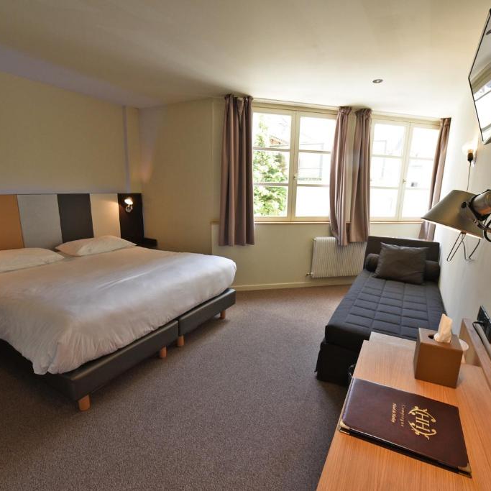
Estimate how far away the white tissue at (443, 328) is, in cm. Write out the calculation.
Opposite edges: (448, 316), (438, 342)
Physical span ~ 10.9 cm
Span in pixels = sqrt((448 - 438)**2 + (342 - 316)**2) = 28 px
Focal length ~ 290 px
Depth = focal length * physical span / span in pixels = 290 * 10.9 / 28 = 112.9 cm
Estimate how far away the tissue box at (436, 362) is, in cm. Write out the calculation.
Opposite edges: (453, 334), (443, 386)
Physical span ~ 20.0 cm
Span in pixels = sqrt((453 - 443)**2 + (386 - 334)**2) = 53 px
Depth = focal length * physical span / span in pixels = 290 * 20.0 / 53 = 109.4 cm
